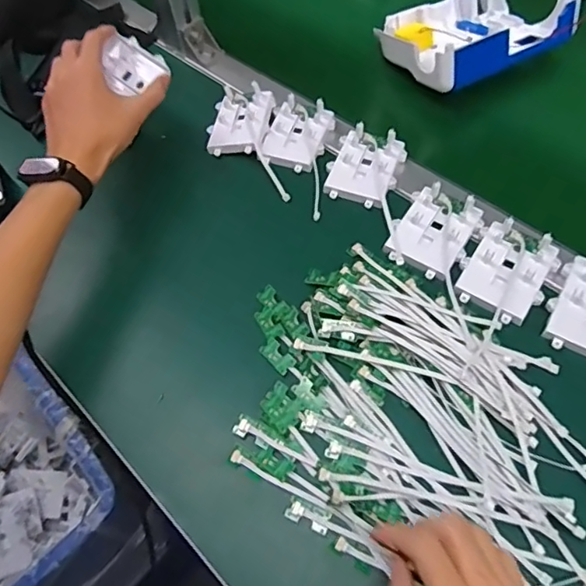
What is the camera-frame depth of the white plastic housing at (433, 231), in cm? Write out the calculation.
Edges: (470, 196), (421, 270)
Actual size across the line of sight ≈ 8.2 cm
Size in the image = √((470 − 421)² + (270 − 196)²) = 89 px
Focal length ≈ 550 px
Depth = focal length × actual size / size in the image = 550 × 8.2 / 89 = 50.7 cm
